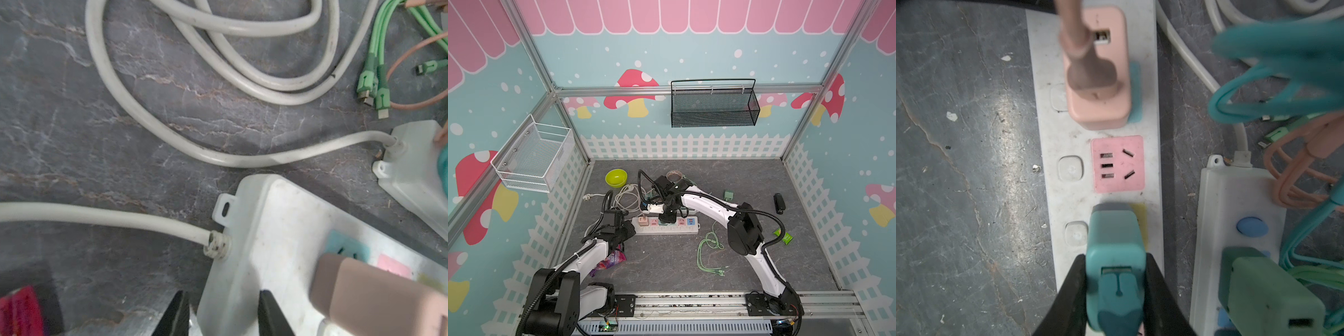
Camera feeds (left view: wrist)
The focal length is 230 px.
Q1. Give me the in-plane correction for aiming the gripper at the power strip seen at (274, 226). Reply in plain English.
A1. Jog 0.025 m right and 0.024 m up.

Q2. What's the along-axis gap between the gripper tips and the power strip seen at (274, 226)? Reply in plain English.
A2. About 0.019 m.

